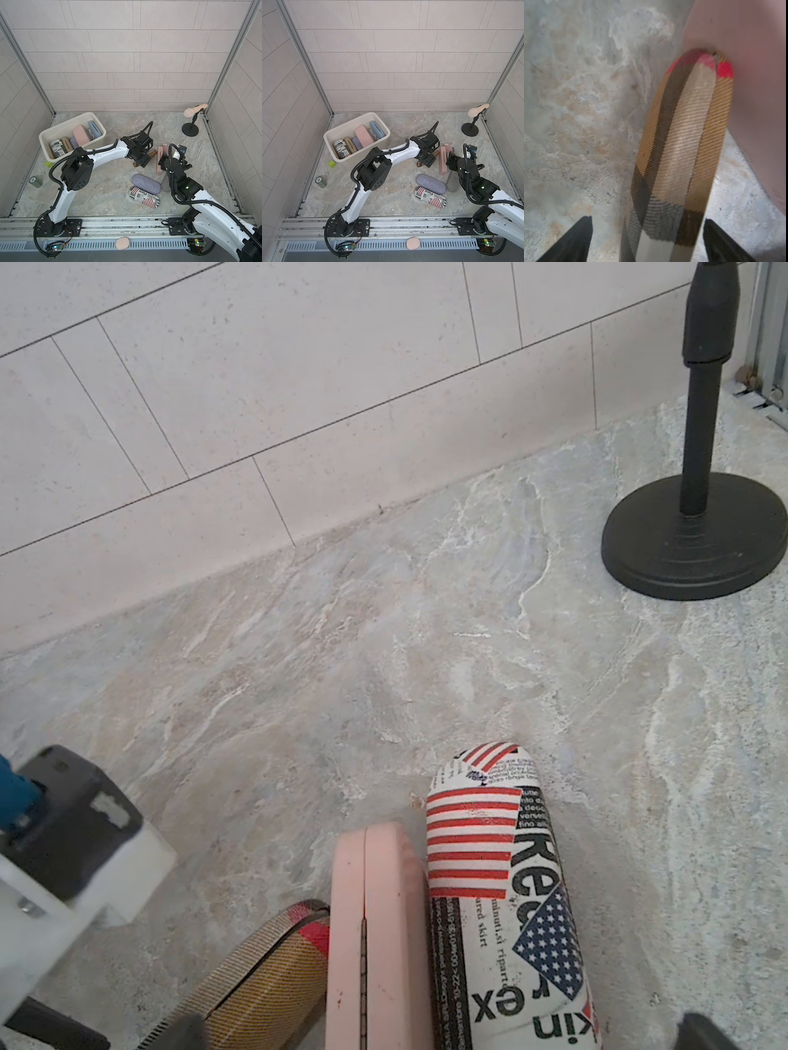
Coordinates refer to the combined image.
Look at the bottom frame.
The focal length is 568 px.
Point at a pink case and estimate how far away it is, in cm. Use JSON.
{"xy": [377, 1010], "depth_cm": 19.3}
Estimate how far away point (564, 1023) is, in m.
0.205
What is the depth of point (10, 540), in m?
0.518
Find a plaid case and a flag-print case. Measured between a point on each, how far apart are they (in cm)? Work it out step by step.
Plaid case: pixel (262, 984), depth ≈ 22.5 cm
Flag-print case: pixel (506, 932), depth ≈ 22.9 cm
Gap in the image plane ≈ 9.8 cm
Depth gap = 22.9 - 22.5 = 0.4 cm
Distance = √(gap in the image plane² + depth gap²) = √(9.8² + 0.4²) = 9.8 cm
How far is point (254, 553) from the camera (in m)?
0.566
